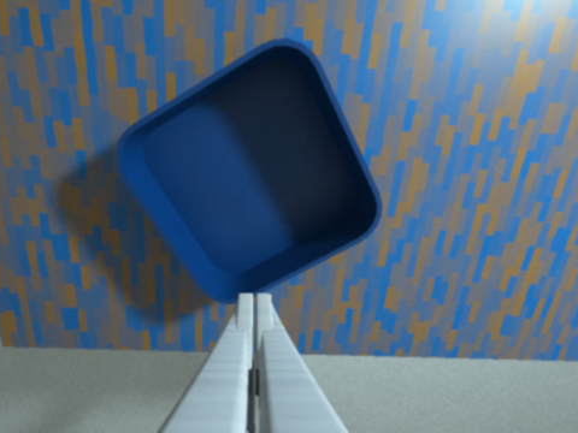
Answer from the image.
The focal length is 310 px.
- In image terms, is pixel (4, 76) left of the end effector? Write 1 for yes and 0 for no.
- 1
- For the tool to point directly at pixel (4, 76), does it move up or down in the camera picture?
- up
- Is the gripper going to be short of the bin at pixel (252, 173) even after moving 20cm in the direction it points? Write 1 for yes and 0 for no.
- 1
- Give the horizontal offset in the image from the fingertips to pixel (509, 146). Roughly is fine.
- right by 33cm
- Figure out the distance from the fingertips to pixel (249, 214). Roughly is fine.
- 29cm
